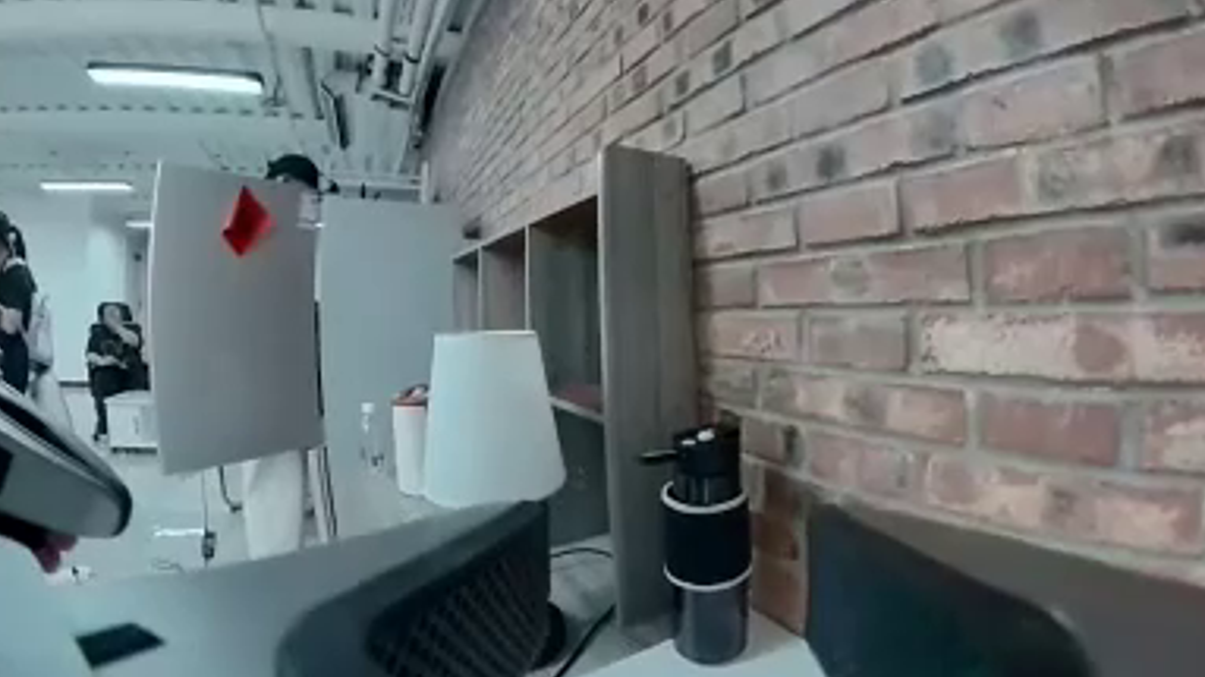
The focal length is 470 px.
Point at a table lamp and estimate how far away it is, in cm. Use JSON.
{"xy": [489, 448], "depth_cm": 44.3}
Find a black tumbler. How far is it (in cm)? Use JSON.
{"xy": [706, 527], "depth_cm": 42.9}
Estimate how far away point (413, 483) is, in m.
0.91
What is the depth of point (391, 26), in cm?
205.5
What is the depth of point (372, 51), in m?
2.58
